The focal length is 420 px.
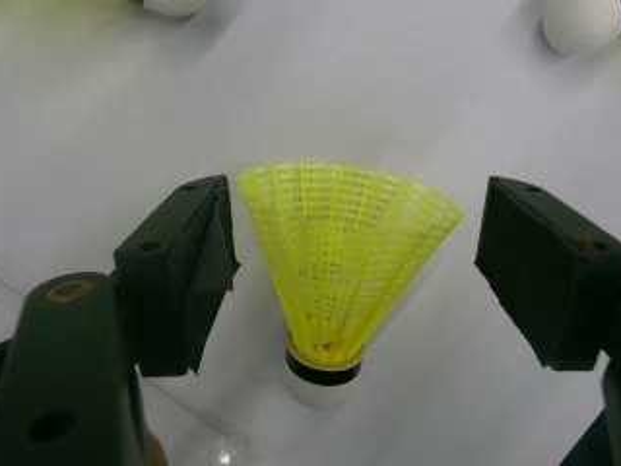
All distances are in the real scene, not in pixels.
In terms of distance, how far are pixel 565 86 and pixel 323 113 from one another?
0.313 feet

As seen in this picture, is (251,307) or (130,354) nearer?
(130,354)

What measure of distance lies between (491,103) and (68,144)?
5.88 inches

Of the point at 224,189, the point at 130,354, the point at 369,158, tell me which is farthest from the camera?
the point at 369,158

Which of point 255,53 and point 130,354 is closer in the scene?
point 130,354

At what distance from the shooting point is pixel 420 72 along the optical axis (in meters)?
0.150

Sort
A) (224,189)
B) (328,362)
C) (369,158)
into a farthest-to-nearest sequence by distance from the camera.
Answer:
(369,158)
(328,362)
(224,189)

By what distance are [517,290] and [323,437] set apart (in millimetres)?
108

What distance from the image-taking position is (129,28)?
0.141 metres

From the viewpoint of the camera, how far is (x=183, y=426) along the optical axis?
0.155m

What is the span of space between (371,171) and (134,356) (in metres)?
0.103

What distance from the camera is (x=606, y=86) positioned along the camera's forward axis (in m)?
0.157

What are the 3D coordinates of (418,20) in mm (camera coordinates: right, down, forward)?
(39, -76, 148)

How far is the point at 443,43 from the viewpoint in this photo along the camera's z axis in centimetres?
15.0

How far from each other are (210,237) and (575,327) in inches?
2.86

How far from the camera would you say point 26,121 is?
141mm

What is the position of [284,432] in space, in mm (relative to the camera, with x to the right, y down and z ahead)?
(-10, 75, 159)

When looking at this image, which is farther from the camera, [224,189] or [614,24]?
[614,24]

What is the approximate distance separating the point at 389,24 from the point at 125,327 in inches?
5.17

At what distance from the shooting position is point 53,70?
0.140 metres

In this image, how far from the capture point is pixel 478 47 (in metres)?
0.151

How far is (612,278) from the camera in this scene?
6.9 cm

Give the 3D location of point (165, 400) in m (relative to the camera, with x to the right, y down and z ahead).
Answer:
(-0.052, 0.060, 0.153)
